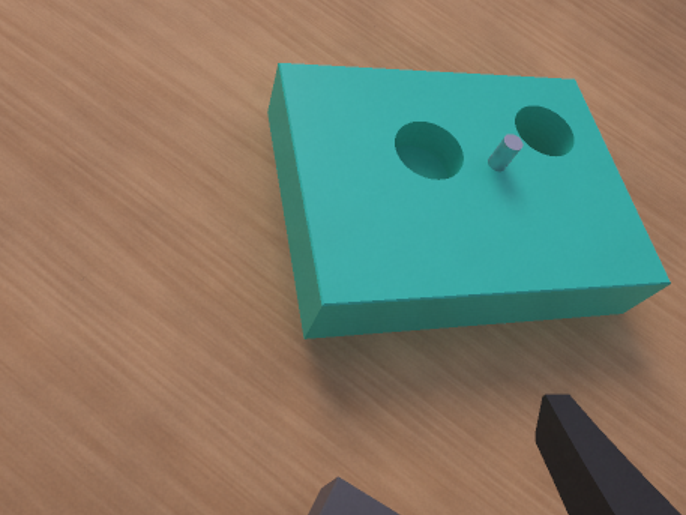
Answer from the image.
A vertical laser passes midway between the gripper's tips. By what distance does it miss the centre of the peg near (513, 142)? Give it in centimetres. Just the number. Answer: 12.5
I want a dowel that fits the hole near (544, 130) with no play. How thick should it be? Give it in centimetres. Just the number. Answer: 2.4
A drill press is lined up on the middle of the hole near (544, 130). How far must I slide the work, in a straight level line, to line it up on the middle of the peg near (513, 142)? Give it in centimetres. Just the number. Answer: 2.9
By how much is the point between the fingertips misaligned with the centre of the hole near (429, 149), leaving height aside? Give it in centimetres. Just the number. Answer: 11.3
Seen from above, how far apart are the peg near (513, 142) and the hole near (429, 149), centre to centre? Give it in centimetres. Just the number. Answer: 2.4
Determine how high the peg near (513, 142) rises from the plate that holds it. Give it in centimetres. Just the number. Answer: 1.2
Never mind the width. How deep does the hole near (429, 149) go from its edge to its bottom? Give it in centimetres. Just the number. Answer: 1.3
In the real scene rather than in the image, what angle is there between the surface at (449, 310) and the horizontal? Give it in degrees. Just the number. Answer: 90
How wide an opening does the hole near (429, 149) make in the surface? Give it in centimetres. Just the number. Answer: 2.4
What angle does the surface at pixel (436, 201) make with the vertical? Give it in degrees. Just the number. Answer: 90
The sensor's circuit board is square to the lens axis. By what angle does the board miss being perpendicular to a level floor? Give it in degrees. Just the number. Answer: 57
